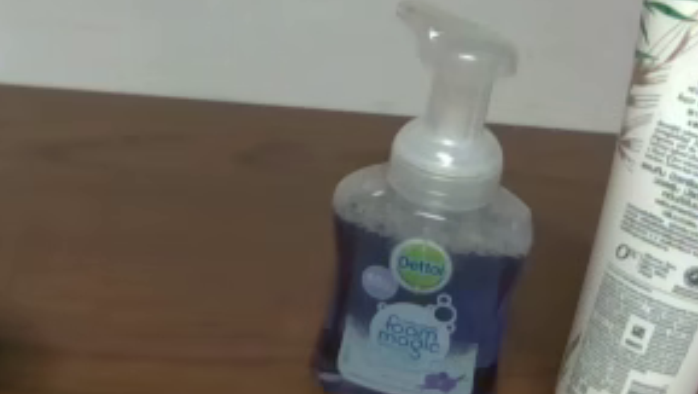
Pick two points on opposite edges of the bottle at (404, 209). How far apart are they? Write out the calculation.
True size ≈ 7.7 cm
Endpoints: (334, 194), (530, 237)
Apparent size = √((530 − 334)² + (237 − 194)²) = 201 px
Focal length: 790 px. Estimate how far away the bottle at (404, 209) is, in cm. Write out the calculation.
Distance from the camera = focal length × true size ÷ apparent size = 790 × 7.7 ÷ 201 = 30.3 cm
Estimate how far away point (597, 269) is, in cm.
29.1
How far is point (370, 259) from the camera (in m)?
0.304
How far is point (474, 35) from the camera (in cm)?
28.2
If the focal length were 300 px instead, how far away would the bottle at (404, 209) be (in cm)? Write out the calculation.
Distance from the camera = focal length × true size ÷ apparent size = 300 × 7.7 ÷ 201 = 11.5 cm
